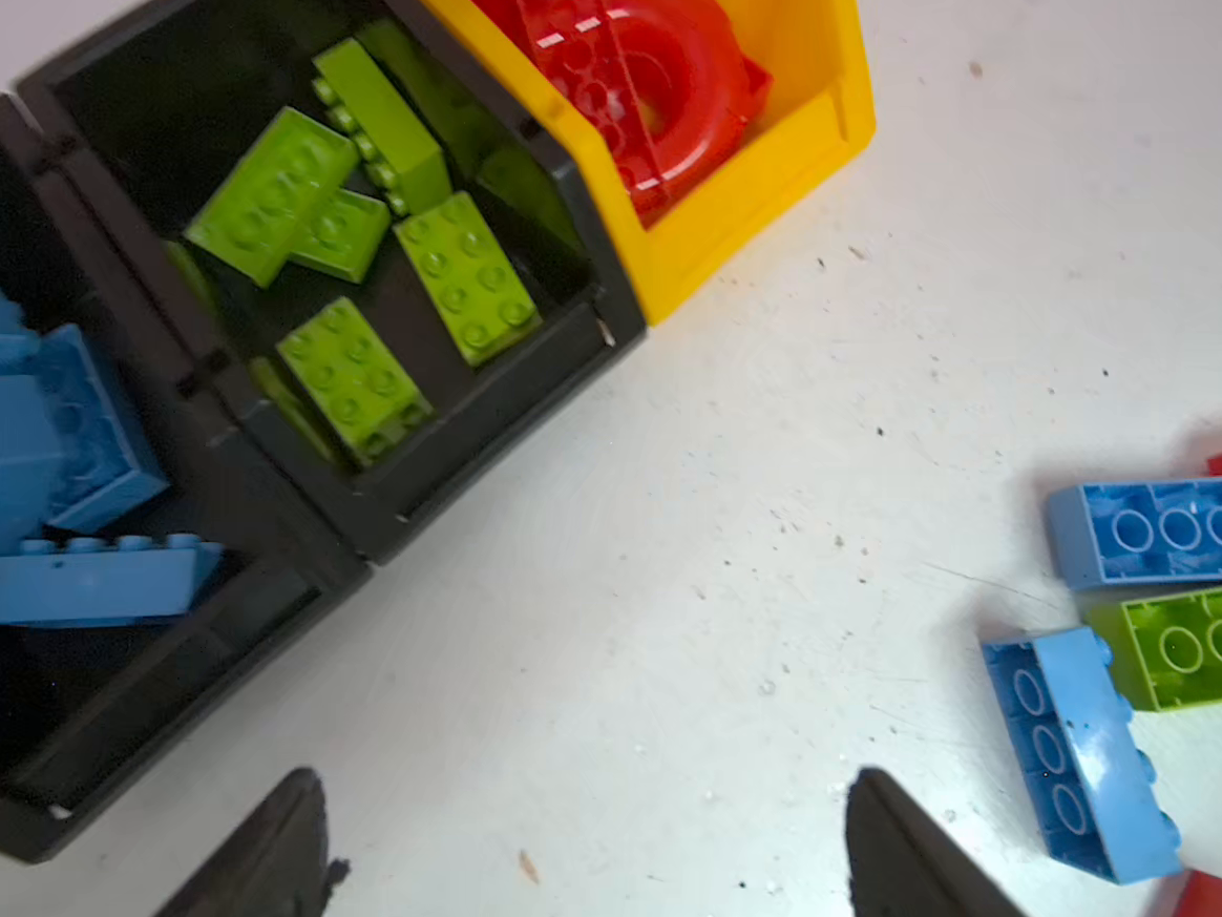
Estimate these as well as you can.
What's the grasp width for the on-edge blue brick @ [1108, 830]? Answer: 3.5 cm.
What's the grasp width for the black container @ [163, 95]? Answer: 11.9 cm.
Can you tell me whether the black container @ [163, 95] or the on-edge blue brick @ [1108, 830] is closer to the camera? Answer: The on-edge blue brick.
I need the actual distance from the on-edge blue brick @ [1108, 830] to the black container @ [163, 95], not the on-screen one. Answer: 37.4 cm.
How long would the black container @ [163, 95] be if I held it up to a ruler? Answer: 18.5 cm.
